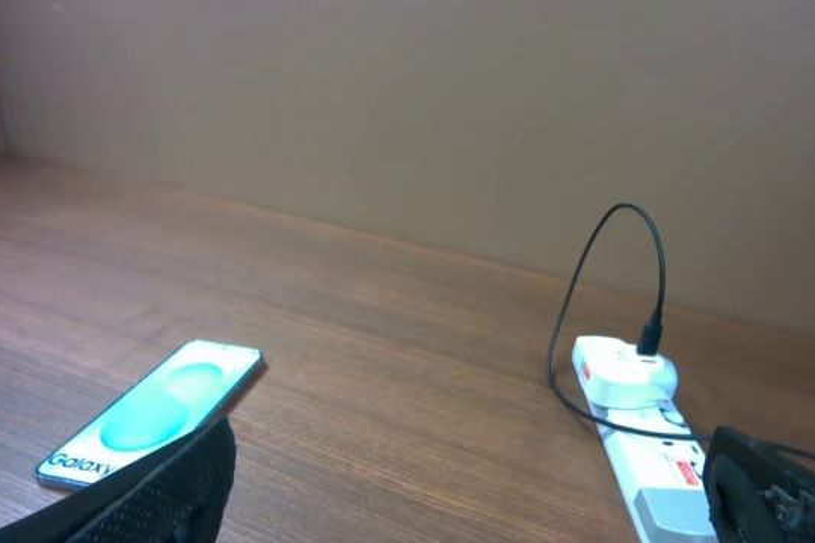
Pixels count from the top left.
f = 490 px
**Question:** The phone doesn't move. Which way, right or left, does the white power strip need to travel in the image to reach it?
**Answer:** left

**Question:** Is 0.32 meters of forward travel enough to carry the fingertips beyond the point where they line up with the white power strip?
**Answer:** yes

